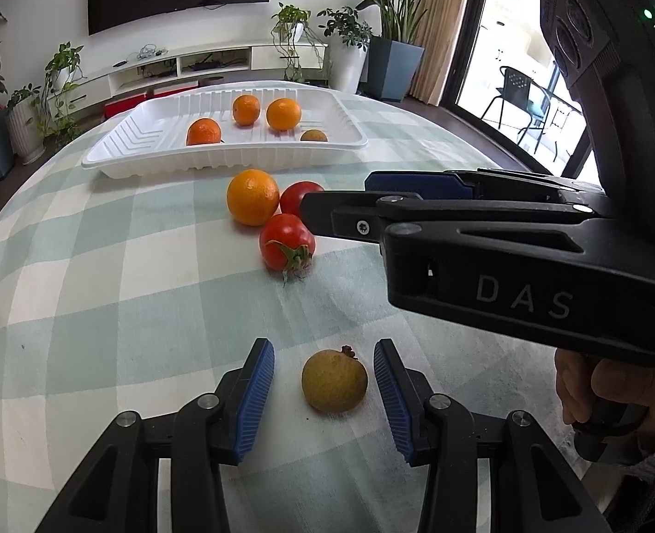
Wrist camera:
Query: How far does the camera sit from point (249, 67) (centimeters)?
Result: 154.2
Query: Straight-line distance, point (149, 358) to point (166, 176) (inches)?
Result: 6.7
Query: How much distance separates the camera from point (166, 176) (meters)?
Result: 0.218
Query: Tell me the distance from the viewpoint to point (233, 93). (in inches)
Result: 12.7
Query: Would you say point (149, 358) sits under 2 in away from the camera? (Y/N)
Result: N
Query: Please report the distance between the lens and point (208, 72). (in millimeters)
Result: 1474
